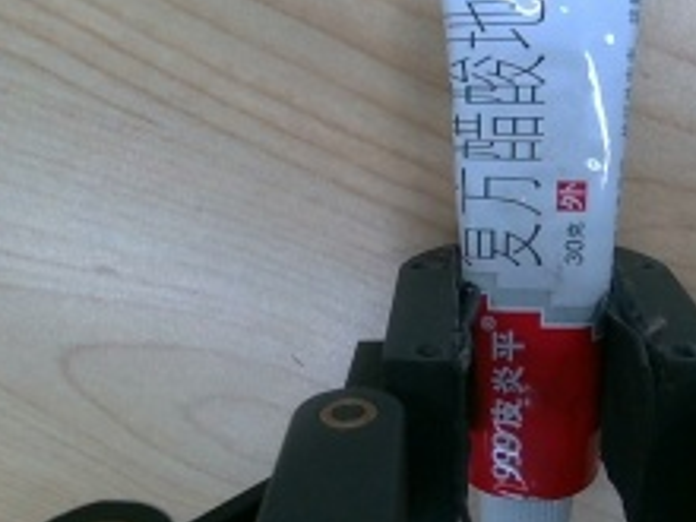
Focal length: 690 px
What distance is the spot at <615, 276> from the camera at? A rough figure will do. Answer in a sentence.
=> In camera coordinates, the spot at <615, 276> has a depth of 83 mm.
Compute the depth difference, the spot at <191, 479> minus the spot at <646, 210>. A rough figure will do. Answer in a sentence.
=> Measured from the camera, the spot at <191, 479> sits behind the spot at <646, 210> by 30 mm.
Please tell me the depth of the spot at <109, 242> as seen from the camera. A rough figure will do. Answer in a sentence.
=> The depth of the spot at <109, 242> is 113 mm.
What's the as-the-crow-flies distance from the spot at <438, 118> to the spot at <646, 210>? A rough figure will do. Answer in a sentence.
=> The vector from the spot at <438, 118> to the spot at <646, 210> has a length of 34 mm.
